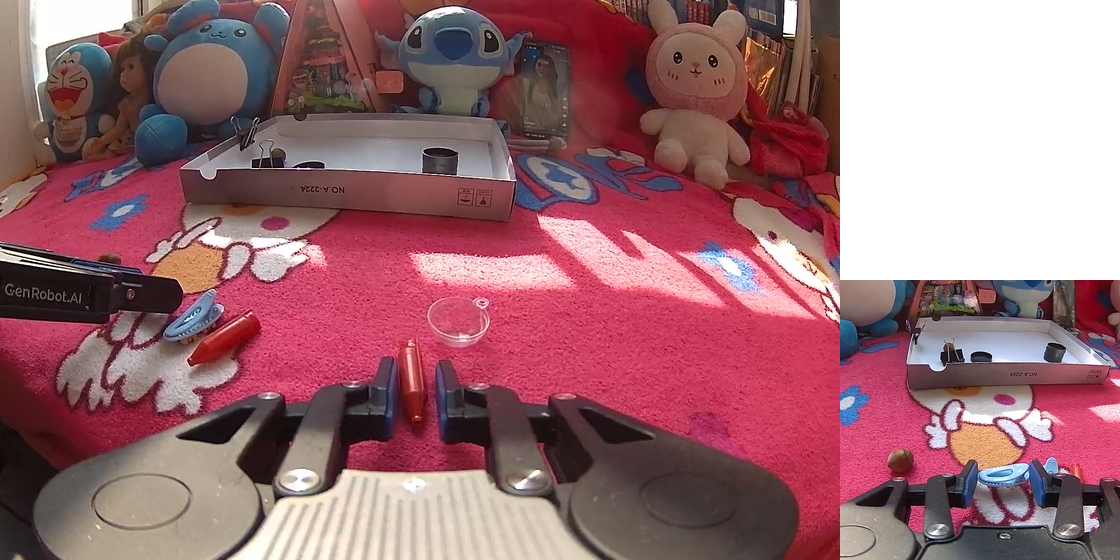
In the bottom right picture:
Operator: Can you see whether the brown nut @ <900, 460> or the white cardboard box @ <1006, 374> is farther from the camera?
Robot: white cardboard box
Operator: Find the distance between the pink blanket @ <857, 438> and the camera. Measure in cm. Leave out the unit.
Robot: 20.4
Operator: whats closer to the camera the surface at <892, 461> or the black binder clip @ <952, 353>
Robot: surface at <892, 461>
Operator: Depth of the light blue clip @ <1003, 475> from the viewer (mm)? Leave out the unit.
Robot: 149
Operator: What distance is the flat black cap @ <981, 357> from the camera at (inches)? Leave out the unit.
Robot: 13.2
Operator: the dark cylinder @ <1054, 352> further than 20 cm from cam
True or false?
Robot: true
